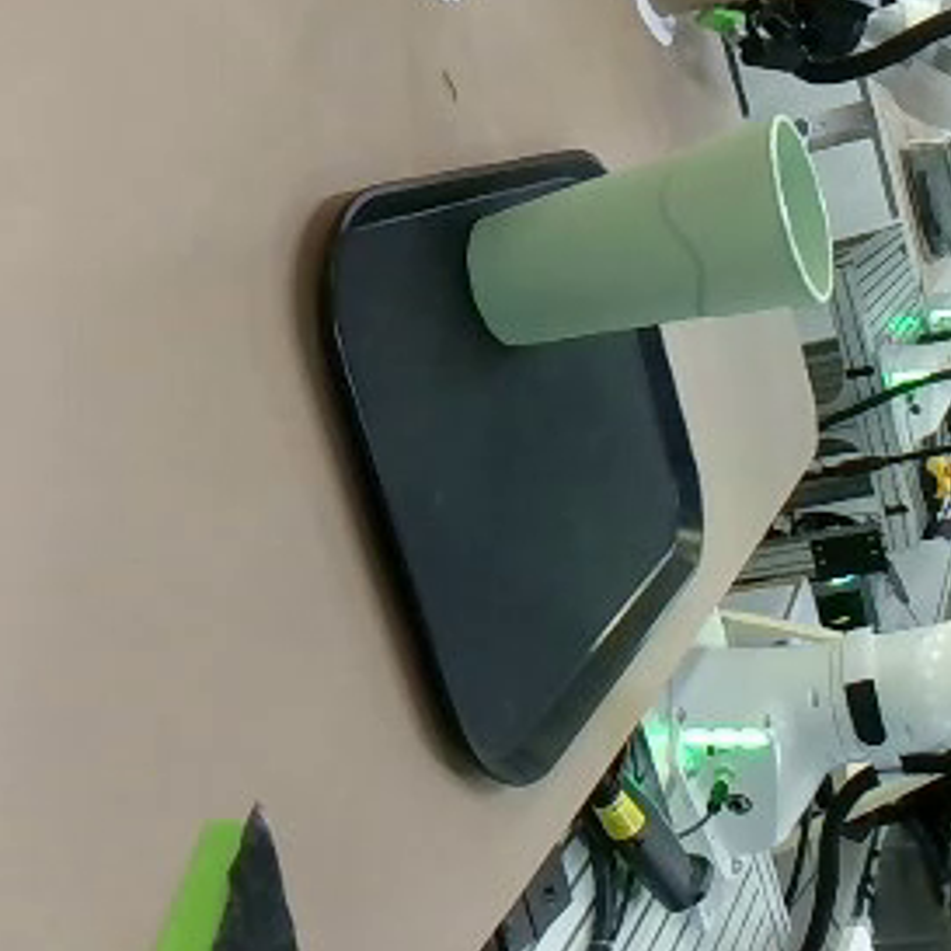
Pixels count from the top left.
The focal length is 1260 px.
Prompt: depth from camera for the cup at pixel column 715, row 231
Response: Approximately 0.535 m.

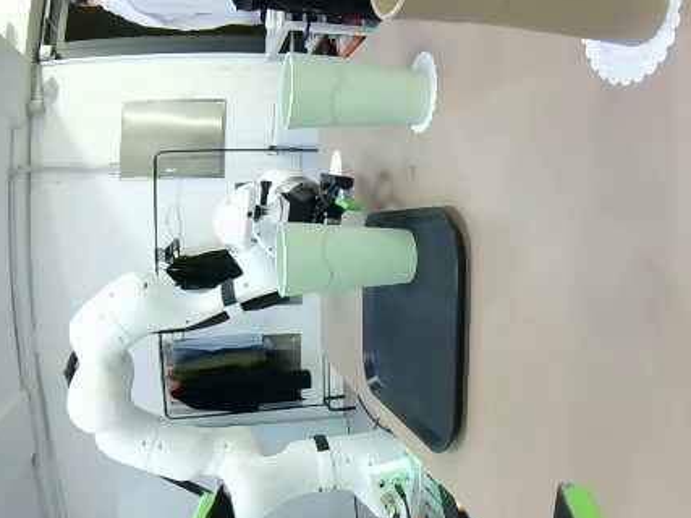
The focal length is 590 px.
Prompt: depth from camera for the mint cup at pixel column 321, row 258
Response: Approximately 0.640 m.

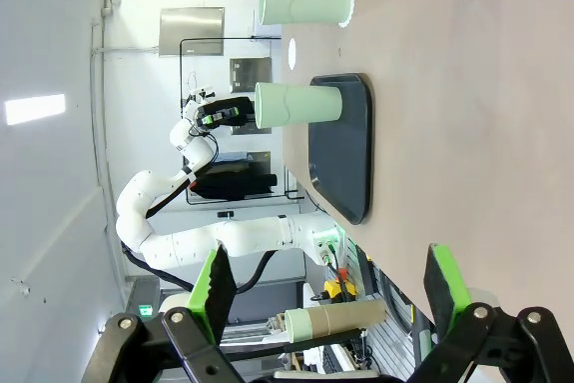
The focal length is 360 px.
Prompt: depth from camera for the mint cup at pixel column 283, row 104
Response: Approximately 0.640 m.

